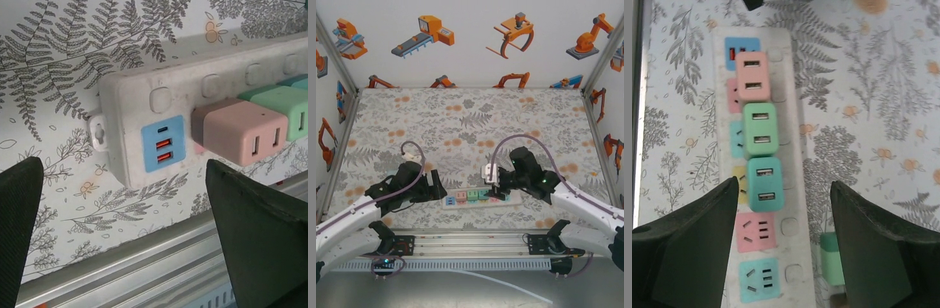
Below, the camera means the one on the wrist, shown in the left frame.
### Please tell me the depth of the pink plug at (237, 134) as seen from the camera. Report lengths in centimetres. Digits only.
17.1

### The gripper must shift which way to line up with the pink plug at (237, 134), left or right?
right

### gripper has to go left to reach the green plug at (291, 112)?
No

